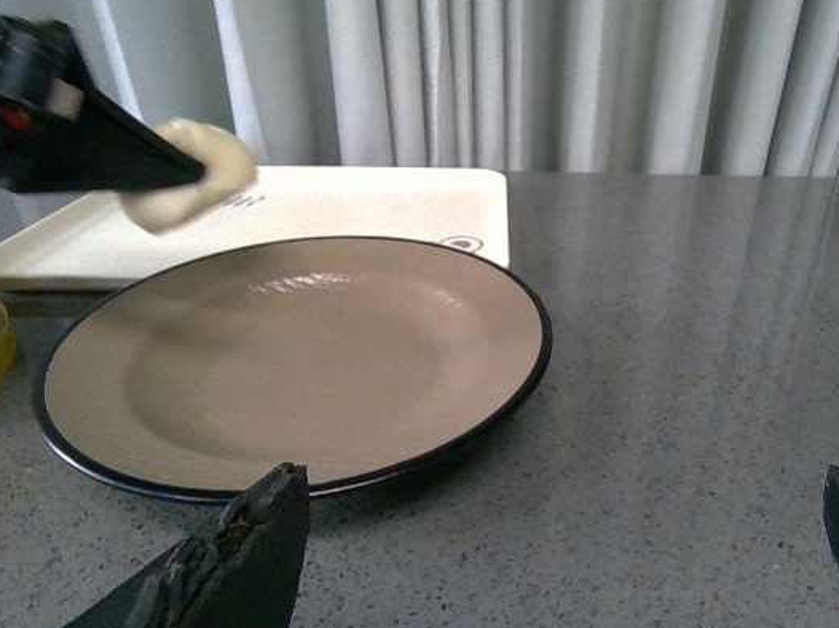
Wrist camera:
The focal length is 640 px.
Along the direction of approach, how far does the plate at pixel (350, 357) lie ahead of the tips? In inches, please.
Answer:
8.3 inches
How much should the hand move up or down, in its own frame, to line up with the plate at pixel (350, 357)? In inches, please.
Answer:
Down by 4.2 inches
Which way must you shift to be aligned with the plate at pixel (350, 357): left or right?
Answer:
Left
